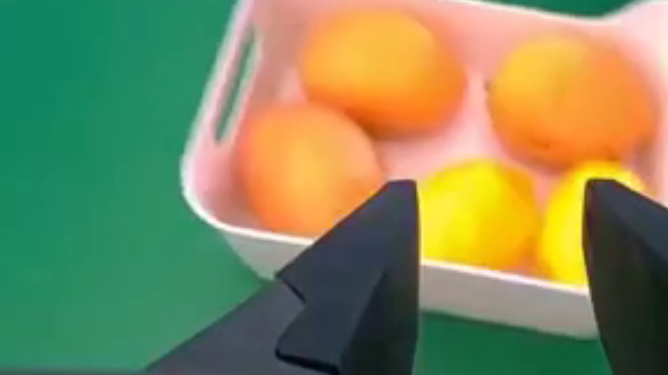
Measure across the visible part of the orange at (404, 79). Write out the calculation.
Physical size ≈ 7.5 cm
Edge pixels: (311, 31), (457, 107)
Size in the image = √((457 − 311)² + (107 − 31)²) = 165 px
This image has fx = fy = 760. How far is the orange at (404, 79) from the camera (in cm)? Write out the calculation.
Depth = focal length × physical size / size in the image = 760 × 7.5 / 165 = 34.5 cm
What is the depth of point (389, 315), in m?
0.078
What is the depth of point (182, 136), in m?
0.363
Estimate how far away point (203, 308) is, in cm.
32.3
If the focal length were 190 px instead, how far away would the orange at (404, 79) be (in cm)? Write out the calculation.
Depth = focal length × physical size / size in the image = 190 × 7.5 / 165 = 8.6 cm
